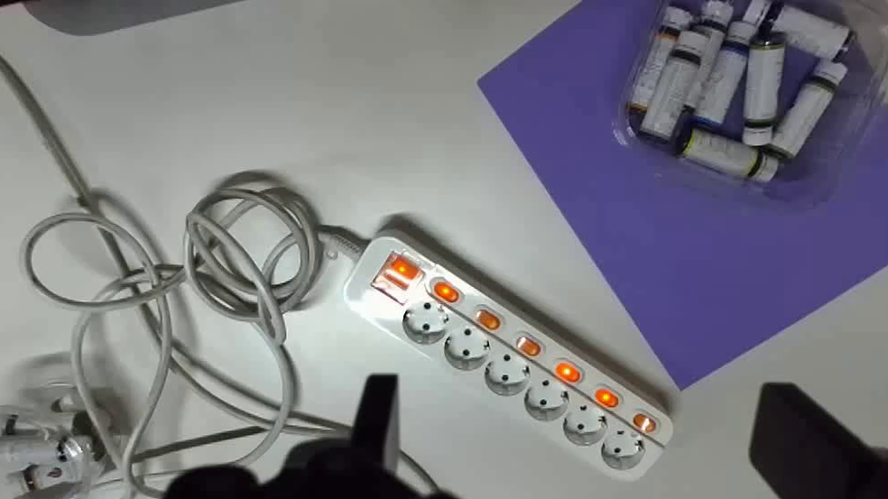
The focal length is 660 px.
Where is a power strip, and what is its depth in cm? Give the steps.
Pixel: (513, 364)
Opposite edges: (358, 259), (655, 459)
Apparent size = sqrt((655 - 358)^2 + (459 - 259)^2) = 358 px
Real size ≈ 31.6 cm
Depth = focal length * real size / apparent size = 660 * 31.6 / 358 = 58.3 cm
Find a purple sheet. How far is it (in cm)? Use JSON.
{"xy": [718, 267], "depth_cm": 57.5}
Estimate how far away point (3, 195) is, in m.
0.563
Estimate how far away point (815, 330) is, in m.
0.595
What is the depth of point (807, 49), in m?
0.494
